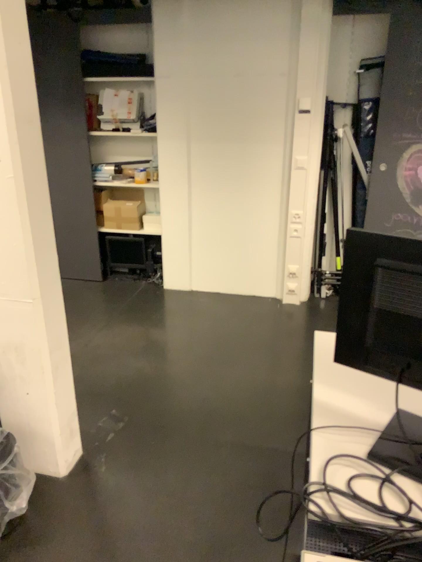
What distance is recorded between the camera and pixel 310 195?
349 cm

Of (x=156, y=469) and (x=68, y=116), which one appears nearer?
(x=156, y=469)

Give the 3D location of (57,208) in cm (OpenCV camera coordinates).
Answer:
(-130, -56, 393)

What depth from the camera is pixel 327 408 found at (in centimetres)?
123

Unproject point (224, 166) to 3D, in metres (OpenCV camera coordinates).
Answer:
(0.11, -0.82, 3.51)

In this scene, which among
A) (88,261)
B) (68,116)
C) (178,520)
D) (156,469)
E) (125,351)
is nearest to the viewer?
(178,520)

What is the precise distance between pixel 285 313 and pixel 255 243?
1.99 ft

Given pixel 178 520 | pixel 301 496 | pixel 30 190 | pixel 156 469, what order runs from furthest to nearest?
1. pixel 156 469
2. pixel 178 520
3. pixel 30 190
4. pixel 301 496

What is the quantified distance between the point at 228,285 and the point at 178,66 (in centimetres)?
171

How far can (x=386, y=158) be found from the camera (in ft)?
10.6

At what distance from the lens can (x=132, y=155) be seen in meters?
3.96

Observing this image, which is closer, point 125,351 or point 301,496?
point 301,496

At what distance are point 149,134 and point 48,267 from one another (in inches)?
93.3

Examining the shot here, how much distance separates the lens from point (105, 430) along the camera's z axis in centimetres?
225

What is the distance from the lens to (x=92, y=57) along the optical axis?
353cm

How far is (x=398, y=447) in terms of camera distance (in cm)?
107

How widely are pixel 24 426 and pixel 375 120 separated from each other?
2.90m

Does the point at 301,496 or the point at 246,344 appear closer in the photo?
the point at 301,496

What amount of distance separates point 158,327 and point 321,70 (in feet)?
6.83

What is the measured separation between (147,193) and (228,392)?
211 centimetres

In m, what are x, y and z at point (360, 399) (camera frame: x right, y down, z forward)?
(0.41, 0.34, 1.26)

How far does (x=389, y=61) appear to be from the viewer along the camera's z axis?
3080 millimetres

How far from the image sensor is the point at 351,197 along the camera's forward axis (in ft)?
12.0
